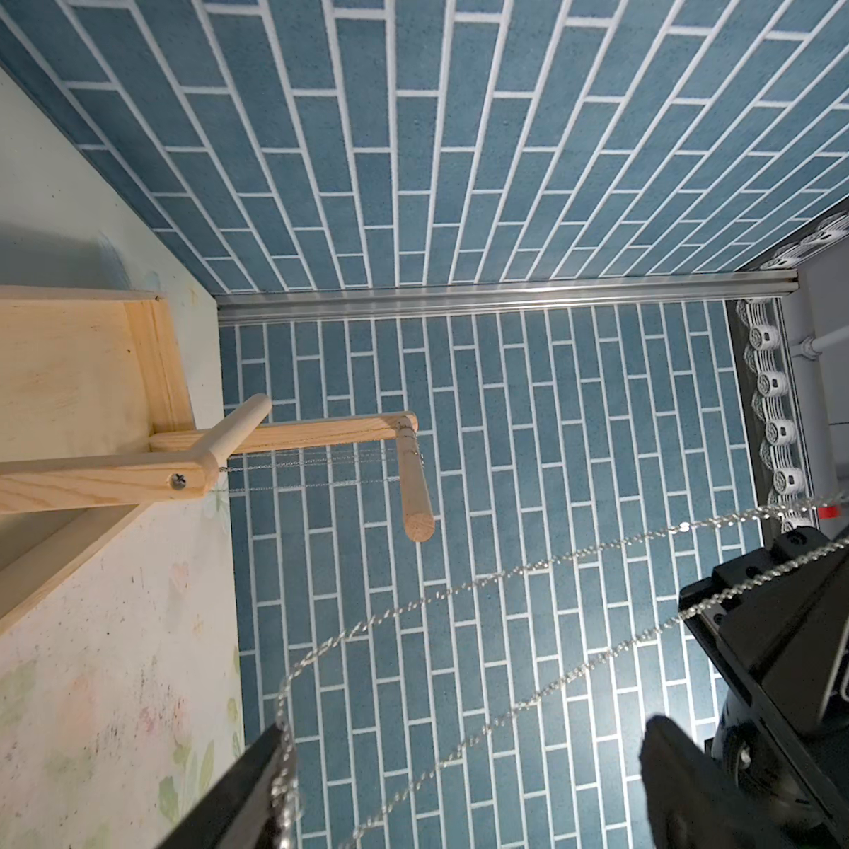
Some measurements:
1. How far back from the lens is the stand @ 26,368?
About 30.3cm.
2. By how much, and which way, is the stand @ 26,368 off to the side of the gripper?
Left: 28.2cm.
